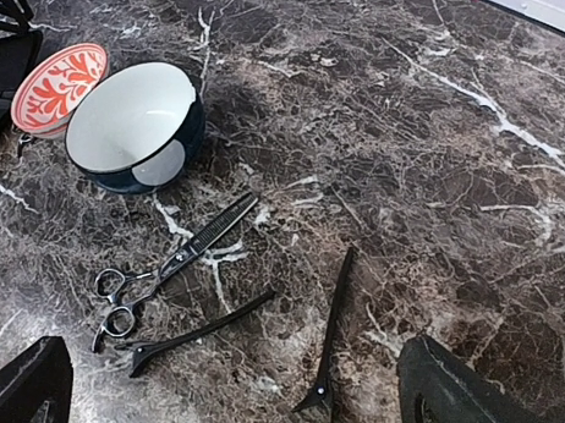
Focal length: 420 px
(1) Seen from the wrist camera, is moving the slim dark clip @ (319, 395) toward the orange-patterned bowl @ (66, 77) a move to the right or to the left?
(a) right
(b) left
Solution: b
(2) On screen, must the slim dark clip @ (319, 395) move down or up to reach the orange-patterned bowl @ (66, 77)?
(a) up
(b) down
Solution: a
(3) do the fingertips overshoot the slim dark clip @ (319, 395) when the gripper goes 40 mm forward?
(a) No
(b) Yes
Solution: a
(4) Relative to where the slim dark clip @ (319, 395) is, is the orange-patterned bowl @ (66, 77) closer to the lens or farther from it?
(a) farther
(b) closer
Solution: a
